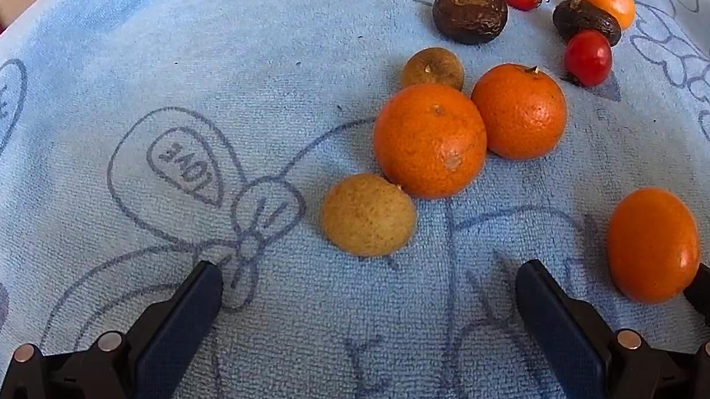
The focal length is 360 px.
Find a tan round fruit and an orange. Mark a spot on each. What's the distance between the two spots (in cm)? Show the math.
Tan round fruit: at (368, 216), depth ≈ 9.9 cm
Orange: at (429, 134), depth ≈ 10.6 cm
Gap across the image ≈ 3.0 cm
Depth gap = 10.6 − 9.9 = 0.7 cm
Straight-line distance = √(gap across the image² + depth gap²) = √(3.0² + 0.7²) = 3.1 cm
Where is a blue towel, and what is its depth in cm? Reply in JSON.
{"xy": [174, 108], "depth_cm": 15.0}
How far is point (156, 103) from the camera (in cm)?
15.3
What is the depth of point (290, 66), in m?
0.163
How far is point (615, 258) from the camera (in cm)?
9.6
